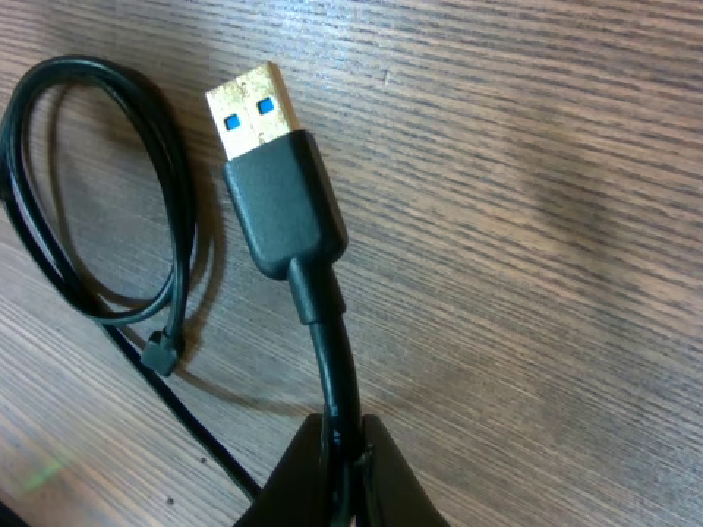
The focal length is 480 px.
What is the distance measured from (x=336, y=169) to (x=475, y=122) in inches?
1.70

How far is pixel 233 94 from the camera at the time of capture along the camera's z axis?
3.05 inches

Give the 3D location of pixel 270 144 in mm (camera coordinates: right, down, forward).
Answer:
(-13, -19, 77)

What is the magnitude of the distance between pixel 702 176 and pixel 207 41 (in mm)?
140

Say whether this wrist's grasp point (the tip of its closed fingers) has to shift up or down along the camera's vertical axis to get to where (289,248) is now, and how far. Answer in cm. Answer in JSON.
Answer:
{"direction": "up", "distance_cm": 3.7}

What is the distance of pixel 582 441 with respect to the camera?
13.6cm

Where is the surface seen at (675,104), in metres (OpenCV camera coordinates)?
(0.069, -0.034, 0.101)

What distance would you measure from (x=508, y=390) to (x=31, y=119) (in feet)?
0.721

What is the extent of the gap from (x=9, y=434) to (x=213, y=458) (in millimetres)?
211

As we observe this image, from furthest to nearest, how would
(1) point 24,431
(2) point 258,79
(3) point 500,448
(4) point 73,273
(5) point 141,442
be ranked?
(1) point 24,431 → (5) point 141,442 → (4) point 73,273 → (3) point 500,448 → (2) point 258,79

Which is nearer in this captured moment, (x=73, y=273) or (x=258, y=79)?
(x=258, y=79)

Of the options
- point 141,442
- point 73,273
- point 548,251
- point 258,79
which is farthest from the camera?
point 141,442

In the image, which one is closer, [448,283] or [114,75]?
[448,283]

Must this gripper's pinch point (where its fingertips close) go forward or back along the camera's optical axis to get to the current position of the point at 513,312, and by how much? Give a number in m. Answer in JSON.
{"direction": "forward", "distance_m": 0.038}

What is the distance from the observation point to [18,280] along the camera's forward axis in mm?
254

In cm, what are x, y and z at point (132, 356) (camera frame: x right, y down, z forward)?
(-10.5, 4.4, 22.5)

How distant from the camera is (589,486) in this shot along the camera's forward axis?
140 millimetres

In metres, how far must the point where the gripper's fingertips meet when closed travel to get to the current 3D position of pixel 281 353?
0.088

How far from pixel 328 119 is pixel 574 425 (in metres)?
0.113

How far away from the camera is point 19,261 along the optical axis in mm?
246

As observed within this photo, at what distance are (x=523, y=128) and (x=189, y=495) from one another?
237 millimetres

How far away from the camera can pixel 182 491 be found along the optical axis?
0.247 metres

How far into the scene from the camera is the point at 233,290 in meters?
0.180

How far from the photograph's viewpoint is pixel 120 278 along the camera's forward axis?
0.689 feet

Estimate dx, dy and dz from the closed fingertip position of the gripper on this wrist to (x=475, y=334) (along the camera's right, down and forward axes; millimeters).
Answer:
(38, -14, 45)

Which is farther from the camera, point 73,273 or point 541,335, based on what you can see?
point 73,273

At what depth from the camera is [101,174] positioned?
0.634 ft
